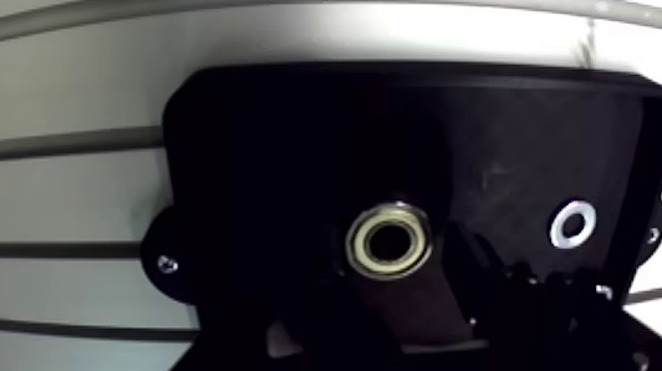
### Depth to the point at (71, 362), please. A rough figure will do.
~22 centimeters.

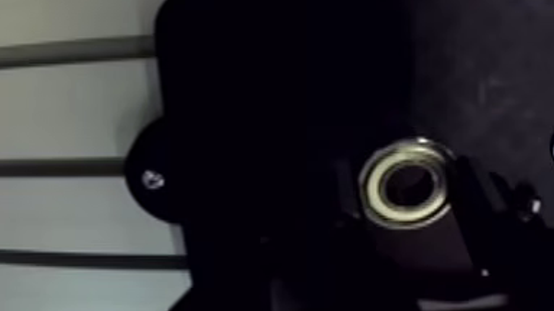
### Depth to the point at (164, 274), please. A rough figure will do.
~25 centimeters.

